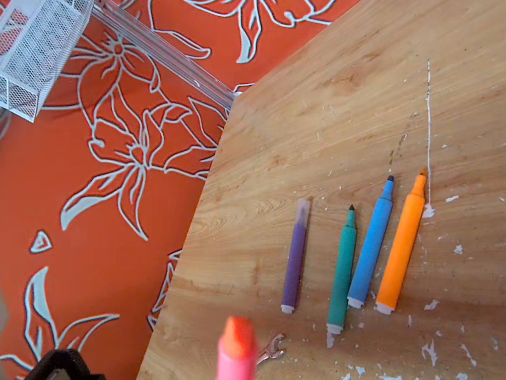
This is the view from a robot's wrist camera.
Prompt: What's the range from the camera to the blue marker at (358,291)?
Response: The depth is 30.6 centimetres.

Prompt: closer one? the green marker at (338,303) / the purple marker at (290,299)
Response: The green marker is the nearer one.

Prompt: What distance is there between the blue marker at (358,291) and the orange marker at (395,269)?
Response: Looks like 4.0 centimetres.

